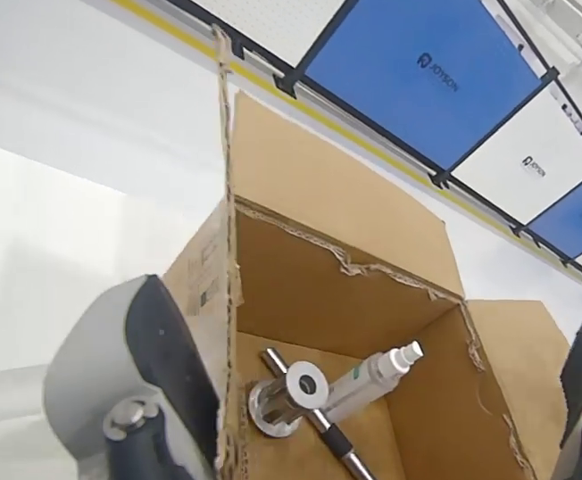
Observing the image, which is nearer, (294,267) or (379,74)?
(294,267)

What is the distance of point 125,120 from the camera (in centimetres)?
154.0

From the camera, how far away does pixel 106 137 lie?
4.704ft

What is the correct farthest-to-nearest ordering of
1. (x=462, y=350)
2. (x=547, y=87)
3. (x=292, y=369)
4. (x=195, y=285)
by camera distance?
(x=547, y=87), (x=462, y=350), (x=292, y=369), (x=195, y=285)

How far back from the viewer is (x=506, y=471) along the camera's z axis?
1.169 feet

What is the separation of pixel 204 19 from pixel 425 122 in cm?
146.9

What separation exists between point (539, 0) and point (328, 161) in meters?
9.664

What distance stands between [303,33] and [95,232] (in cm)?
217.4

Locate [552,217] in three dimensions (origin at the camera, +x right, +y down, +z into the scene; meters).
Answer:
(2.551, -0.251, 3.833)

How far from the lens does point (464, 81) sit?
2657 mm

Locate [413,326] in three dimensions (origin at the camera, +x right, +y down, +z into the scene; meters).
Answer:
(0.148, 0.105, 0.497)

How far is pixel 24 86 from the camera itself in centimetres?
136.9

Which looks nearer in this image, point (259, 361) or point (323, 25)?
point (259, 361)

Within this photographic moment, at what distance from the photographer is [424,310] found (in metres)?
0.472

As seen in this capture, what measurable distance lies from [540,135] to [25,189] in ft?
11.378

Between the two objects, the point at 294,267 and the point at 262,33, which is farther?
the point at 262,33

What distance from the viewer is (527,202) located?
3619 mm

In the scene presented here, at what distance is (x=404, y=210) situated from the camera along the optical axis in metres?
0.492

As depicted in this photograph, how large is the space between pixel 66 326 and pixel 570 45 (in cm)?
962.9

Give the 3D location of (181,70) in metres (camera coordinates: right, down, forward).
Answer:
(-0.445, -0.702, 1.954)

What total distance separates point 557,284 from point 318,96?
308.0cm

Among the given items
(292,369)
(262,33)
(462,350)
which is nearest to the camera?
(292,369)

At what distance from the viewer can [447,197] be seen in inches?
128.46
